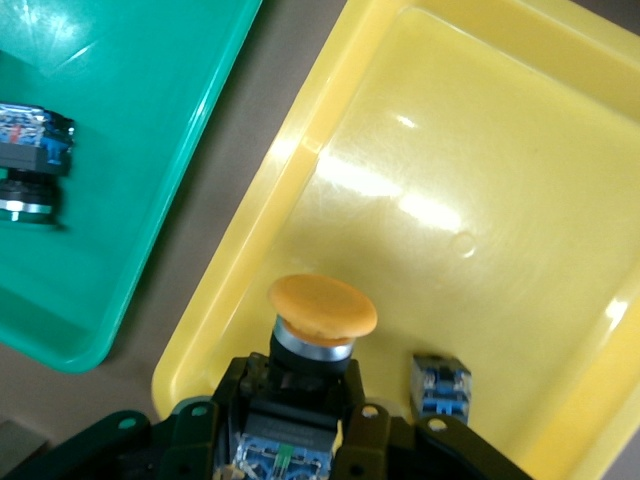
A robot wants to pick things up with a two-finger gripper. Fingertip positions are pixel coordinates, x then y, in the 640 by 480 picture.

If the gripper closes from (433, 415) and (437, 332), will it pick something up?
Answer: Yes

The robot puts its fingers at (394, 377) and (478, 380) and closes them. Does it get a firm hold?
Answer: Yes

